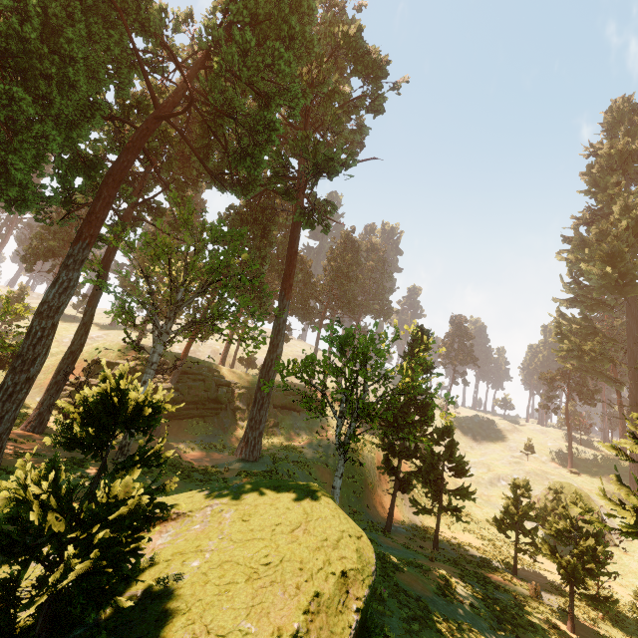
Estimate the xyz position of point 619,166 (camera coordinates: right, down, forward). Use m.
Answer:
(50.20, -25.39, 53.28)

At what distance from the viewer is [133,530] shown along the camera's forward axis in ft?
13.3

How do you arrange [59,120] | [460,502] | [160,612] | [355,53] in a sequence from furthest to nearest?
[460,502]
[355,53]
[59,120]
[160,612]

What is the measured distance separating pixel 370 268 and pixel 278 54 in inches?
2009

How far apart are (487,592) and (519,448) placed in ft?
170

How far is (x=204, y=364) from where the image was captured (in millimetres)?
39250

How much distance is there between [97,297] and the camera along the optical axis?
23.3 m

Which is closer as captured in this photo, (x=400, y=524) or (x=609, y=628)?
(x=609, y=628)

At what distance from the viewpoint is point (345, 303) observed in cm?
5512

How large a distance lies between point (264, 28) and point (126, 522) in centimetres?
2781

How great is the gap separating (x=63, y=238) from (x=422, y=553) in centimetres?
5247

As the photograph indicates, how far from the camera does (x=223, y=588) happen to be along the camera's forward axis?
15.1ft

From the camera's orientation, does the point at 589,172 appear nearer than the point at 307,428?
No

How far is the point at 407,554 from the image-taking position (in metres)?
18.8

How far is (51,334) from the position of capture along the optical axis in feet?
47.9

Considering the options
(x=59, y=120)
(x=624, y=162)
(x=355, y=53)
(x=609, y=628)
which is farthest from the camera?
(x=624, y=162)

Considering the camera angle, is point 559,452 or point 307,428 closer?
point 307,428

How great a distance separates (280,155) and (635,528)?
25623 millimetres

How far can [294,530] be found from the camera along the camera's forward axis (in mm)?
5949

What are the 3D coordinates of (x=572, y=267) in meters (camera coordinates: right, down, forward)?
(44.98, -9.10, 56.56)

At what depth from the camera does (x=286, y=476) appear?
76.3 ft

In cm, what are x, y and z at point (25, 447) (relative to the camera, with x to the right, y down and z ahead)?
(-1609, 702, 1748)

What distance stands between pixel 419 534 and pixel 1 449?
2722cm
